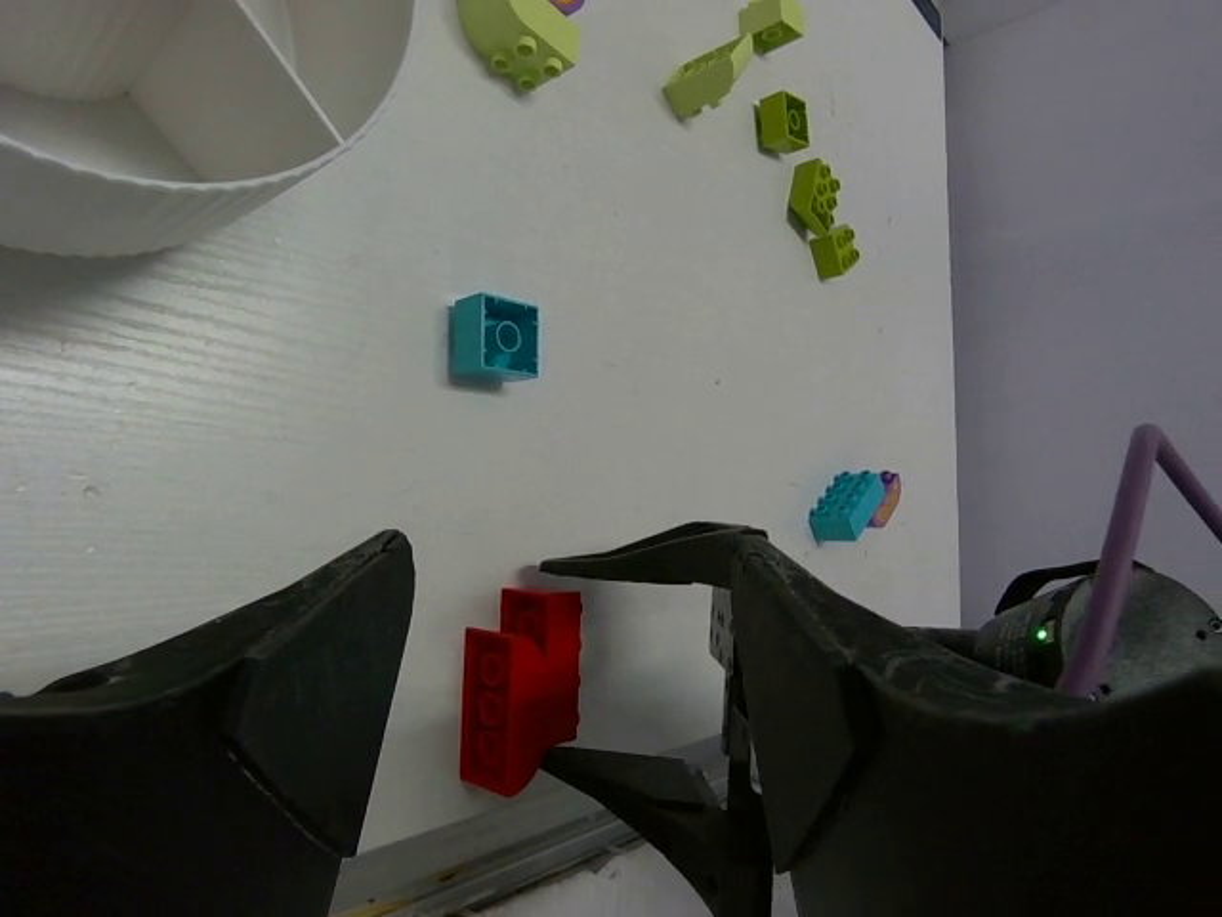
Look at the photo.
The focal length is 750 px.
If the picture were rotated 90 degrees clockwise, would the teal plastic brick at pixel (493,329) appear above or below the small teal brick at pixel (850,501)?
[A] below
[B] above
[B] above
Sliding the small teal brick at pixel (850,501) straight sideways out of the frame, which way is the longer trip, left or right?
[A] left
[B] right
[A] left
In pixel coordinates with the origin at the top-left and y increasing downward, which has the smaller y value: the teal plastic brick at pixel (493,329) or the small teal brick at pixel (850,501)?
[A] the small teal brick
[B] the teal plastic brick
[B] the teal plastic brick
